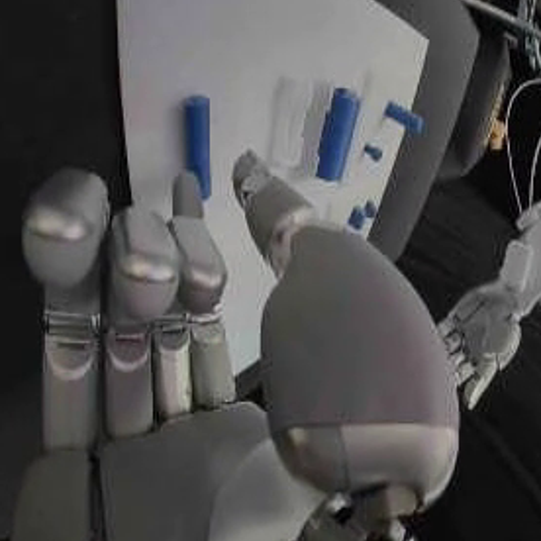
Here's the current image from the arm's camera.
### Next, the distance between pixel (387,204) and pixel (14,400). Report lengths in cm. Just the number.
55.9

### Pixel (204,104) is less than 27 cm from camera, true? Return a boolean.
True

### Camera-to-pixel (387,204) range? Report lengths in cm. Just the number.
45.7

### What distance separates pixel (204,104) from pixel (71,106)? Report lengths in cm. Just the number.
6.8

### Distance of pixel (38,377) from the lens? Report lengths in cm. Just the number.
14.9

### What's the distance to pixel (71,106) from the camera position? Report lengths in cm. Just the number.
9.1

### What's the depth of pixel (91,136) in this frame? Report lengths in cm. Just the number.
10.6

